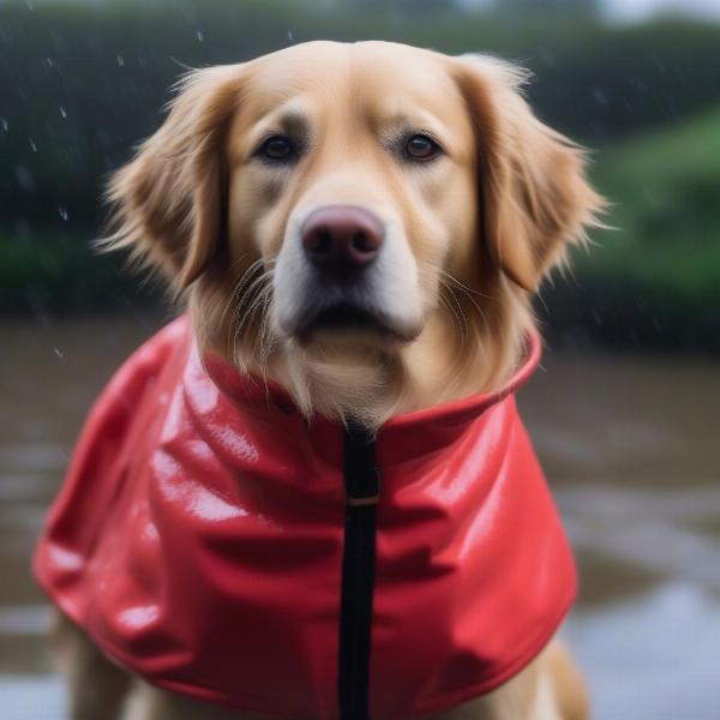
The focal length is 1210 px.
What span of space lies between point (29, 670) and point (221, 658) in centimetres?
117

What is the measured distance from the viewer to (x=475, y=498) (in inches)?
78.1

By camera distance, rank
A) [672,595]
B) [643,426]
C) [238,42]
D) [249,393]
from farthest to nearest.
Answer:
[238,42] > [643,426] > [672,595] > [249,393]

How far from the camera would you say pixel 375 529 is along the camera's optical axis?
1.91 m

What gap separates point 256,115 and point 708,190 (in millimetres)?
4794

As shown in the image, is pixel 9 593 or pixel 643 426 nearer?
pixel 9 593

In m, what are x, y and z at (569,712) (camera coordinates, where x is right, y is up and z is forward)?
(0.43, -0.72, 2.49)

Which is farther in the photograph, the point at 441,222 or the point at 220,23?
the point at 220,23

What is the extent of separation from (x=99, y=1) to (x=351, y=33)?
4.51ft

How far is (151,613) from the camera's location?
2053mm

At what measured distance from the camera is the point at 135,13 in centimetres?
647

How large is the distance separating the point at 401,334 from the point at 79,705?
1.19 meters

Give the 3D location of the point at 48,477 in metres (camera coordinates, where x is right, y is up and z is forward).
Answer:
(-1.09, -0.41, 4.25)

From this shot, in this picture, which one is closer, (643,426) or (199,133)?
(199,133)

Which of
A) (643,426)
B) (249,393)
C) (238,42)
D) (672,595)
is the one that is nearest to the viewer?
(249,393)

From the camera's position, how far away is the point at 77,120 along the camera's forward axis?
645cm

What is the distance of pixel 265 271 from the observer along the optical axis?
1.96m

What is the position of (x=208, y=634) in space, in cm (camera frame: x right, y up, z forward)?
(-25, -44, 196)

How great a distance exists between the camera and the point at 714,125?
6.64 metres

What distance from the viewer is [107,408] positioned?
2.47 metres

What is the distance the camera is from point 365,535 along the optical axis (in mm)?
1909

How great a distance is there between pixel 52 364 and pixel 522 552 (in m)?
4.13

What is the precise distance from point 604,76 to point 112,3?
268 cm
